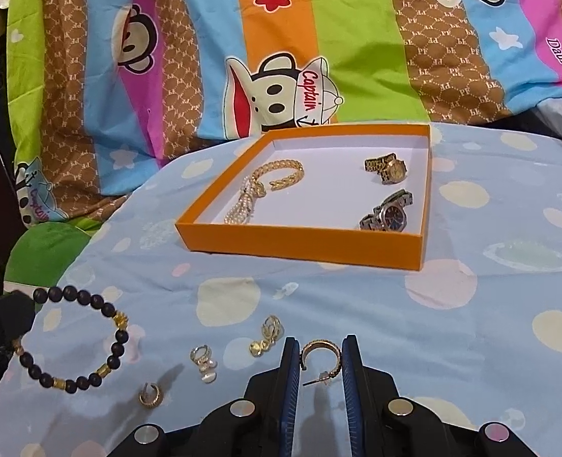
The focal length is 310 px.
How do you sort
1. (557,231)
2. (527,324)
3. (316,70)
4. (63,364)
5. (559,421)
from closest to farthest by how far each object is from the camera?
1. (559,421)
2. (527,324)
3. (557,231)
4. (63,364)
5. (316,70)

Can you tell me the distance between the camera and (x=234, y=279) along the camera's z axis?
9.40 inches

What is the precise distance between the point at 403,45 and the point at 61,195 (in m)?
0.720

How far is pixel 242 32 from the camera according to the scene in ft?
1.651

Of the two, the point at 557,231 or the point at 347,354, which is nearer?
the point at 347,354

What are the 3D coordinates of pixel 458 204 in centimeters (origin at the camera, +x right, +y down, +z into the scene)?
(15.0, -2.5, 24.0)

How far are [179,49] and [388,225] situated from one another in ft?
2.037

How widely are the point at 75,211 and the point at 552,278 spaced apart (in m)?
0.765

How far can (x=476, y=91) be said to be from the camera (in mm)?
384

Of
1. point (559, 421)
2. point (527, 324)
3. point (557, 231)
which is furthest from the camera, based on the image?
point (557, 231)

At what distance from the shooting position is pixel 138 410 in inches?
6.58

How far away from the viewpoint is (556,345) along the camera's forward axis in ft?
0.387

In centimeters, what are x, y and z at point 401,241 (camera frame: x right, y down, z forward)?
(7.5, 0.7, 18.8)

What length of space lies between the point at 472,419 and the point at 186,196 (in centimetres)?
37.2

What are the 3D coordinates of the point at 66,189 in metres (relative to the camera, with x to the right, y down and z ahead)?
(-0.468, -0.101, 0.567)

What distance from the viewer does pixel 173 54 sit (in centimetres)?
60.6

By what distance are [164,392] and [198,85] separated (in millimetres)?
583

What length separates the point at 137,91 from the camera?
629mm

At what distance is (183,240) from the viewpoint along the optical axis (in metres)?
0.281

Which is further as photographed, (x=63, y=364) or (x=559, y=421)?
(x=63, y=364)

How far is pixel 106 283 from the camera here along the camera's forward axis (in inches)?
11.57
